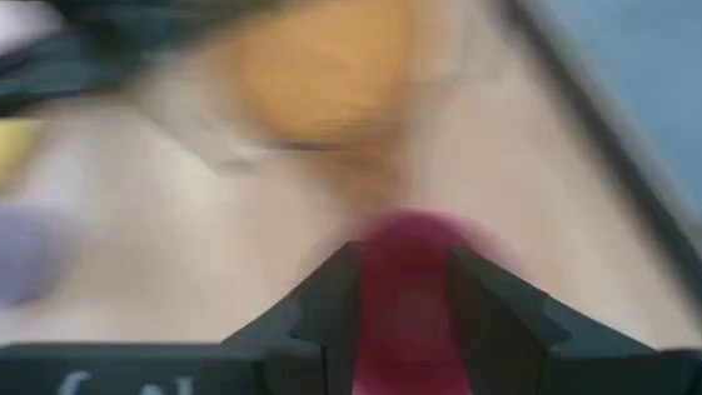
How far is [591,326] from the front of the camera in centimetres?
6.5

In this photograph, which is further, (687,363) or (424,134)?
(424,134)

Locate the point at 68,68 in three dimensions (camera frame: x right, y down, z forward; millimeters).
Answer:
(-279, -128, 405)

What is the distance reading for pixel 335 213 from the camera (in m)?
0.316

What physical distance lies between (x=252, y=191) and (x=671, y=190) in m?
0.323

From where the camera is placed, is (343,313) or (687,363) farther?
(343,313)

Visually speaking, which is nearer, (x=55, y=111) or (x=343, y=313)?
(x=343, y=313)

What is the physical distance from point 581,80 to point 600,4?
0.230 ft

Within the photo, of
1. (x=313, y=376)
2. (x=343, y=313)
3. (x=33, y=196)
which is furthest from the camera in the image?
(x=33, y=196)

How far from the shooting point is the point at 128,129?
39.2 cm

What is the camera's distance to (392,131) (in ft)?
1.093

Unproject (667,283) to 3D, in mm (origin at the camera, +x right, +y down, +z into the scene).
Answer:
(215, 58, 269)

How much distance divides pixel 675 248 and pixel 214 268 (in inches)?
13.52

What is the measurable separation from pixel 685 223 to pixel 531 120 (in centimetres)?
12.8

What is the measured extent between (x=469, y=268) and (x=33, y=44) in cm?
50.3

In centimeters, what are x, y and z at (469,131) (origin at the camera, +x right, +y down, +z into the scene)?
(9.6, -5.3, 32.7)

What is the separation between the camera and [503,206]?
0.984 ft

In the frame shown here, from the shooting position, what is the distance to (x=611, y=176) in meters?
0.301

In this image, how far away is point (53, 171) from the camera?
1.284 ft

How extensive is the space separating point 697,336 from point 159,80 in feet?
1.591

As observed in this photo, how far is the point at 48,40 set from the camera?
0.412m

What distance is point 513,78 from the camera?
1.119 ft

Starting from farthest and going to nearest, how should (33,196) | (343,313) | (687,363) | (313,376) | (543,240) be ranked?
1. (33,196)
2. (543,240)
3. (343,313)
4. (313,376)
5. (687,363)
